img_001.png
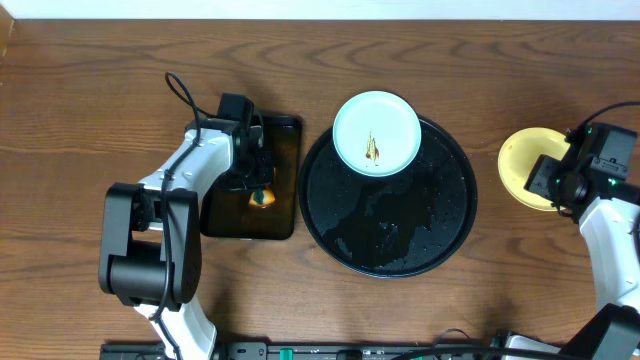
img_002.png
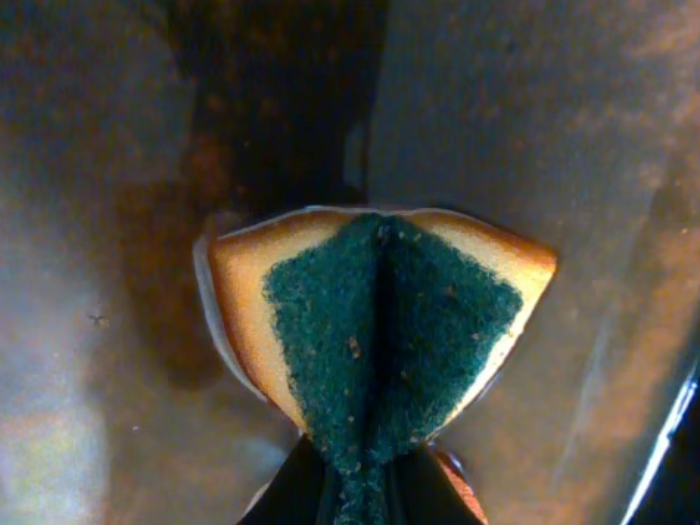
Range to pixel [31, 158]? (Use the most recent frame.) approximately 72 mm
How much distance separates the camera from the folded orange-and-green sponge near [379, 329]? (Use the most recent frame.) approximately 73 mm
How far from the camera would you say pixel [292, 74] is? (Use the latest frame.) approximately 72 mm
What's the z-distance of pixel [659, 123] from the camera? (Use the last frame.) approximately 84 mm
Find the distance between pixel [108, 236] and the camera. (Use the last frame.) approximately 78 mm
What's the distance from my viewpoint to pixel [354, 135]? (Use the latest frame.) approximately 74 mm
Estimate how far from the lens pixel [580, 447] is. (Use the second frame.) approximately 114 mm
